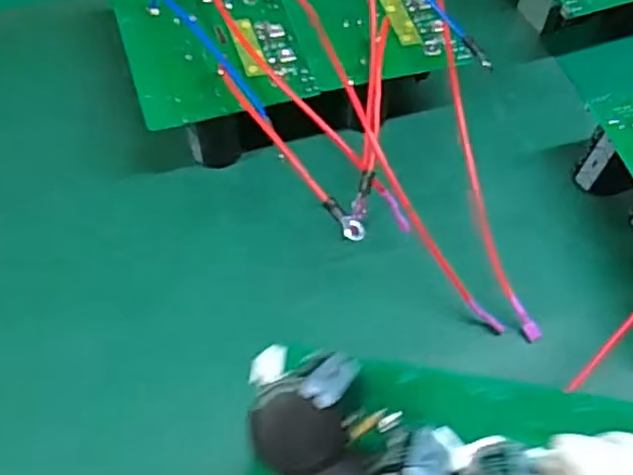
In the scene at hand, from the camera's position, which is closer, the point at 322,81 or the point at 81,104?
the point at 322,81

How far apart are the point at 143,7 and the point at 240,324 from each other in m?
0.225

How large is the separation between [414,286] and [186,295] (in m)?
0.142

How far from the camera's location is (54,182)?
0.471 meters

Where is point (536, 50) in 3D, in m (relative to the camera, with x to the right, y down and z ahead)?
(0.176, -0.150, 0.543)

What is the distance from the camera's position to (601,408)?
0.928 ft

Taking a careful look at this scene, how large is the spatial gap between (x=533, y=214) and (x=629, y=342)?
102 mm

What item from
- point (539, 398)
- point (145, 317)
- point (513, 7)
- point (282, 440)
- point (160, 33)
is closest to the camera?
point (282, 440)

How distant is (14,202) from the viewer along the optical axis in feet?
1.523

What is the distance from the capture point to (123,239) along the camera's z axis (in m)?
0.448

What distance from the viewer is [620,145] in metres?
0.426

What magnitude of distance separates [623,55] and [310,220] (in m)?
0.303

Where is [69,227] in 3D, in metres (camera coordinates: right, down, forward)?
(-0.154, -0.007, 0.452)

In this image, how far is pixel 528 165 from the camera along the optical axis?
481 millimetres

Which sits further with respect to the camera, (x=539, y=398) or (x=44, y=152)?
(x=44, y=152)

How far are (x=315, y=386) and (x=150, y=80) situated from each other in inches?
10.70

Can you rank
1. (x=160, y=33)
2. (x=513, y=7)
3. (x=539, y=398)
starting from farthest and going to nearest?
(x=513, y=7)
(x=160, y=33)
(x=539, y=398)

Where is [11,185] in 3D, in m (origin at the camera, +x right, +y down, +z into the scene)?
(-0.198, -0.034, 0.472)

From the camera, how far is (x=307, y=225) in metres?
0.464

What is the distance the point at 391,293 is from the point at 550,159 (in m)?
0.154

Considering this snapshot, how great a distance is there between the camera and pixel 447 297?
43.7 cm

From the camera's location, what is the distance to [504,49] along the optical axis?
0.534 metres
